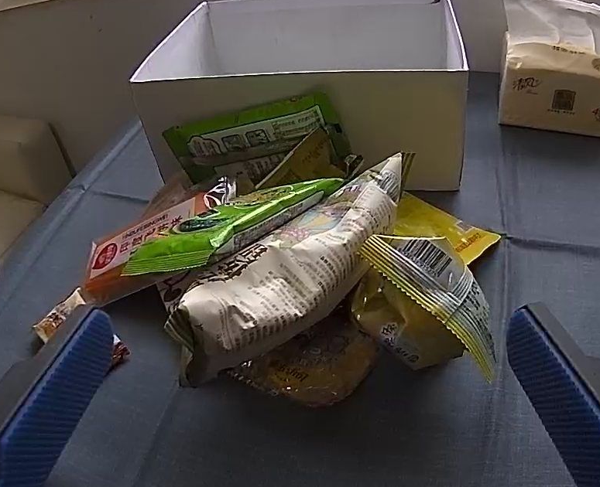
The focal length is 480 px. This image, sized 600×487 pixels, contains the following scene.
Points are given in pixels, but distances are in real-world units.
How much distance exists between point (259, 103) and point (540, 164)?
0.899 ft

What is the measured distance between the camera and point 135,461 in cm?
27.6

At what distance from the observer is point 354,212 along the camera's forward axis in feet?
0.916

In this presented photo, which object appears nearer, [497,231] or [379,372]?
[379,372]

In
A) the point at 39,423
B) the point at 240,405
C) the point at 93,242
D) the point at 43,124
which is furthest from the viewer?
the point at 43,124

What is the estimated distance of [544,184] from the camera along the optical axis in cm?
39.8

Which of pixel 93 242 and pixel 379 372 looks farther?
pixel 93 242

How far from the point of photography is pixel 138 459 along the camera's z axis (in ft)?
0.910

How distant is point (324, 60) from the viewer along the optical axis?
541 millimetres

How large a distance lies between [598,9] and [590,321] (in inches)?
12.28

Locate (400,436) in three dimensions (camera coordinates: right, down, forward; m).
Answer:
(0.060, 0.120, 0.272)

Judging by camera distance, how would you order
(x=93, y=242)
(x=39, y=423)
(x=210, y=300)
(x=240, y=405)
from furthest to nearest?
1. (x=93, y=242)
2. (x=240, y=405)
3. (x=210, y=300)
4. (x=39, y=423)

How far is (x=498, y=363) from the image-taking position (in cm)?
29.3

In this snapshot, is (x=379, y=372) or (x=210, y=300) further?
(x=379, y=372)

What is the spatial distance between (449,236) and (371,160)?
9.6 cm

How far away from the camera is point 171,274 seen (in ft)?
1.155

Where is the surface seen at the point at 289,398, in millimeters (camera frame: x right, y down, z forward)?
(-7, 97, 285)

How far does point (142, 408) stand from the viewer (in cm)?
30.3

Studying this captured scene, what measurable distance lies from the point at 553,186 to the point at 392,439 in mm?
275

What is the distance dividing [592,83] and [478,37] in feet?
0.594

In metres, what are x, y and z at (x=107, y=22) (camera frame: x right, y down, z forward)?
(-0.317, -0.349, 0.665)

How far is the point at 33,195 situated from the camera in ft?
3.045

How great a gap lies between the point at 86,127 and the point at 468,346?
86.0cm
